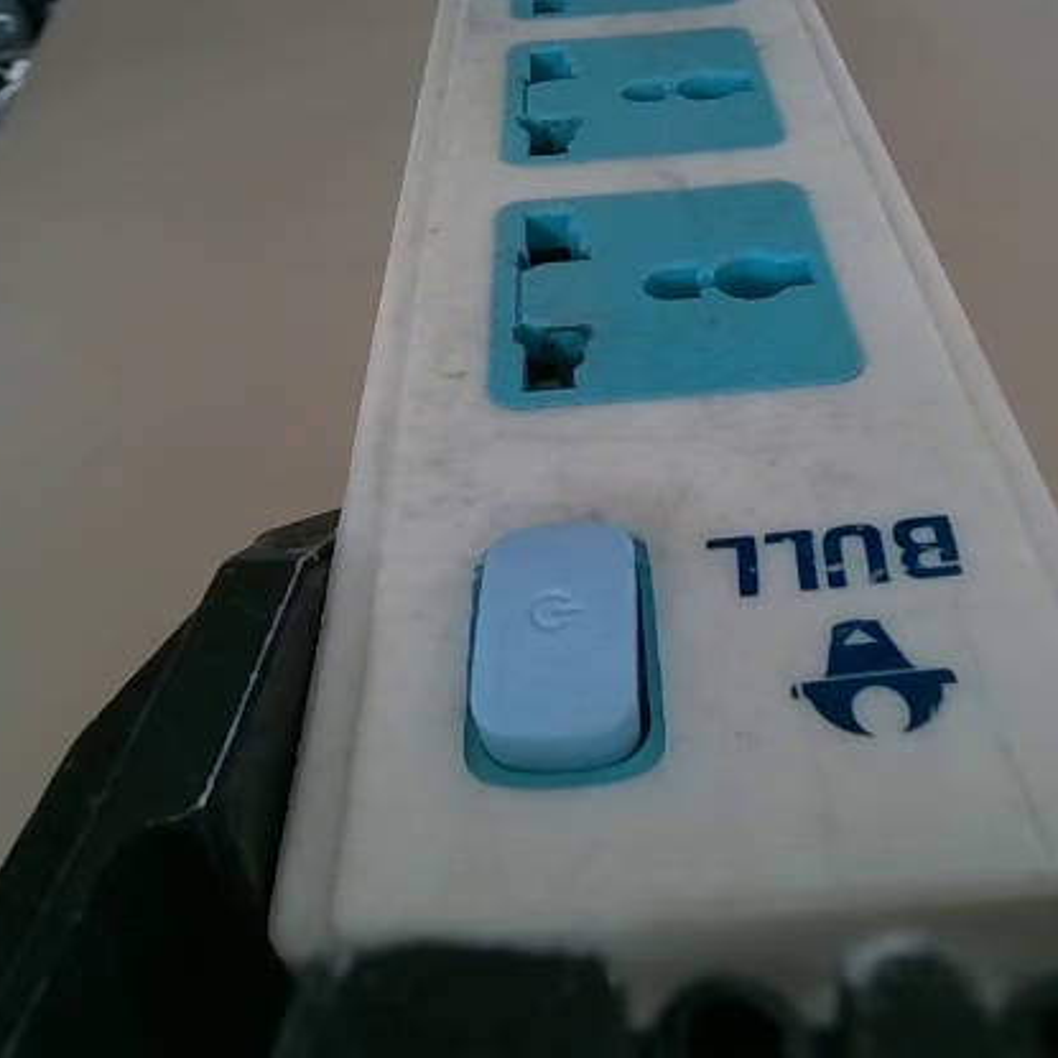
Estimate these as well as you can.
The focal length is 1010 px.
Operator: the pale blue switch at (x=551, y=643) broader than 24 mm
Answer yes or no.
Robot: no
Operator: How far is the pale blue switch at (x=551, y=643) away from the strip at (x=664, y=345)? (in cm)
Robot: 3.5 cm
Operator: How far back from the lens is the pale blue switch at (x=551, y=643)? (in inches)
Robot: 2.6 in
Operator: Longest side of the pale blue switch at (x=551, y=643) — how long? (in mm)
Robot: 17 mm
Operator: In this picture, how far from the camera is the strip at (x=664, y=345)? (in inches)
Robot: 3.6 in
